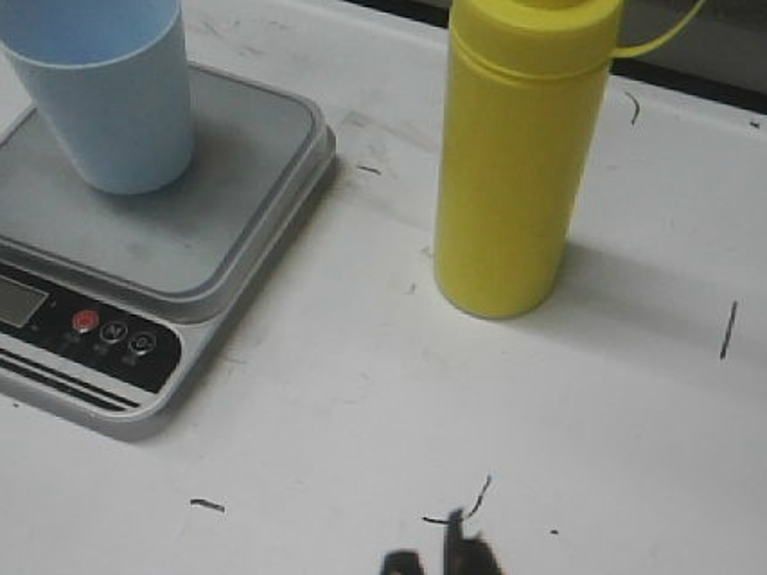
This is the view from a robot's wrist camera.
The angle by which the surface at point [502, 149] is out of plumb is 2 deg.
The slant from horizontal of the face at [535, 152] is 88 deg.
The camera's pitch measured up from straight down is 39 deg.
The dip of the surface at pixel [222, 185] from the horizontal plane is 1 deg.
